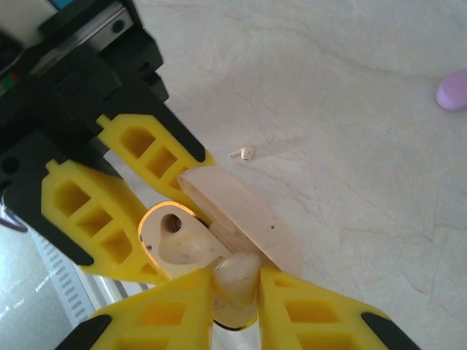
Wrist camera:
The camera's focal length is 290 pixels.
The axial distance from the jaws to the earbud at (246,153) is 27.1 cm.
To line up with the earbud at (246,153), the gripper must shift right.
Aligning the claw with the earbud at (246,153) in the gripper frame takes 1.8 cm right and 6.2 cm down.
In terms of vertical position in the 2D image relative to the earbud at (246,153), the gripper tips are further down.
